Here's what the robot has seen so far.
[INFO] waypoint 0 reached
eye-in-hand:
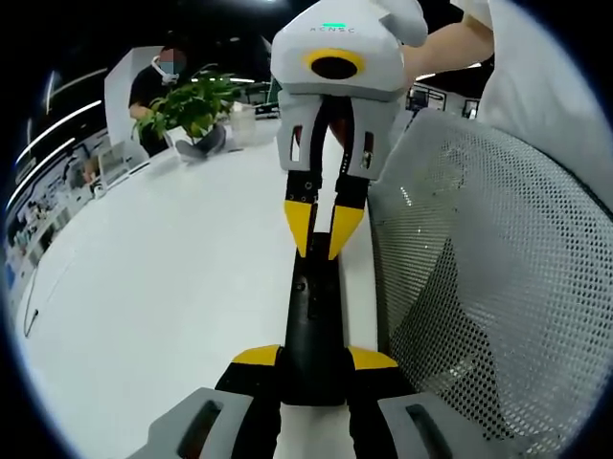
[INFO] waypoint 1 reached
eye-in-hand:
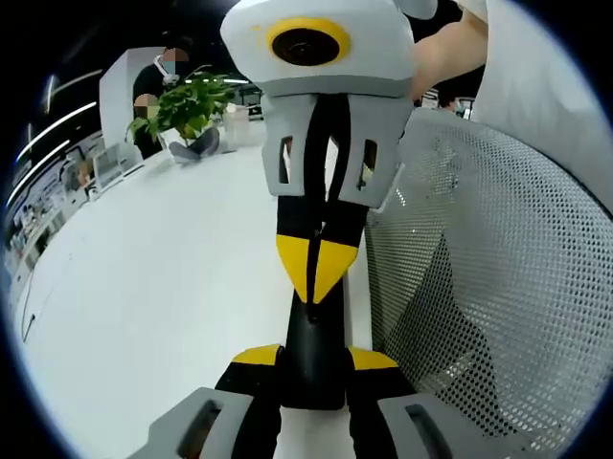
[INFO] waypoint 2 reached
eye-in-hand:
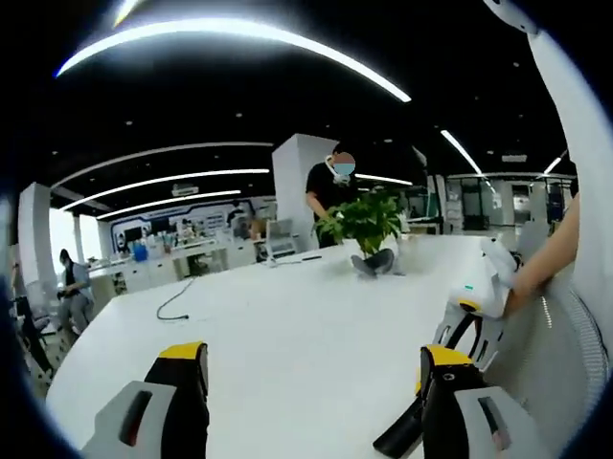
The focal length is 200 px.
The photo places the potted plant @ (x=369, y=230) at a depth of 0.76m.
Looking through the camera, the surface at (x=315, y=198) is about 1.63m away.
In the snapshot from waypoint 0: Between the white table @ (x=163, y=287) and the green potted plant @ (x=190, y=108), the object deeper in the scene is the green potted plant.
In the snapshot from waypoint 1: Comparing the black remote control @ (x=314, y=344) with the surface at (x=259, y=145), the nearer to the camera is the black remote control @ (x=314, y=344).
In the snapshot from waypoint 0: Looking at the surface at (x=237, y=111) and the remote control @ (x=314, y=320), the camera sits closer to the remote control @ (x=314, y=320).
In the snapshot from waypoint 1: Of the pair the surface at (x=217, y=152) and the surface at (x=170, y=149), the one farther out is the surface at (x=217, y=152).
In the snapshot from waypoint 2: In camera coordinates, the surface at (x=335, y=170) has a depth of 1.56m.
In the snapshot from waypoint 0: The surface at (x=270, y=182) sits 0.34m from the camera.
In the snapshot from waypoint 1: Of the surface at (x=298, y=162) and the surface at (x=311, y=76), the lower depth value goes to the surface at (x=311, y=76).
